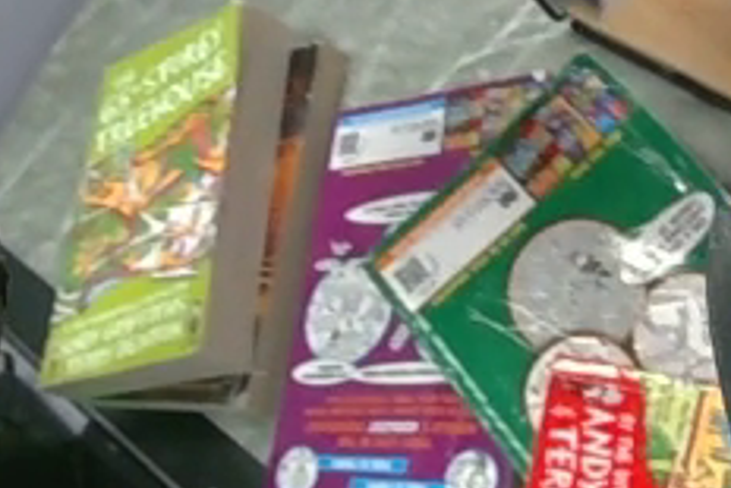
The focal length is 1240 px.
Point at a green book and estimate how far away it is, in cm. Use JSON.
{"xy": [552, 253], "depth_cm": 48.8}
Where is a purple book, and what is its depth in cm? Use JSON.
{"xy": [379, 439], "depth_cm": 52.4}
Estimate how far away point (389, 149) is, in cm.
59.7
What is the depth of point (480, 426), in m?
0.499
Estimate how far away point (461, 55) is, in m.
0.632
